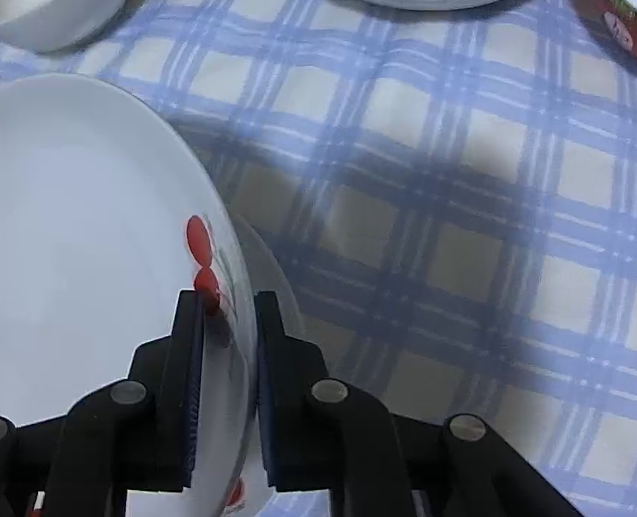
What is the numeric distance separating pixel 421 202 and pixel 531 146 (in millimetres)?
62

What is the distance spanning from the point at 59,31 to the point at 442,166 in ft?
0.779

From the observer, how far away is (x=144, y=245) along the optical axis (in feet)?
0.463

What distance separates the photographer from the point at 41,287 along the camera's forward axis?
0.155 m

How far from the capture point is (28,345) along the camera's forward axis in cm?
15.5

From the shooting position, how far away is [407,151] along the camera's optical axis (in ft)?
0.662

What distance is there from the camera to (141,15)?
0.251 meters

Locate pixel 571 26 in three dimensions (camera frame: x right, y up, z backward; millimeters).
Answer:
(150, 119, -202)

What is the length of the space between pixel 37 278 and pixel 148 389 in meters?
0.111

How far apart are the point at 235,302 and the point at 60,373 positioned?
0.319 feet

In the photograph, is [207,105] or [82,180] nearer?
[82,180]

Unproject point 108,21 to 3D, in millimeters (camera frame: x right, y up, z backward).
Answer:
(-142, 163, -257)

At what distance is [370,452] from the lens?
0.227ft

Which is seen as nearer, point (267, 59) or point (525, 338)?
point (525, 338)

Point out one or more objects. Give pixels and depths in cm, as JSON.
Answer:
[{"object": "blue-and-white checked cloth", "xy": [484, 217], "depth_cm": 19.2}]

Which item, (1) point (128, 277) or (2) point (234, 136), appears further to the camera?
(2) point (234, 136)

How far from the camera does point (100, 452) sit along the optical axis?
0.061 m

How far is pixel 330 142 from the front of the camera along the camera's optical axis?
0.685 ft
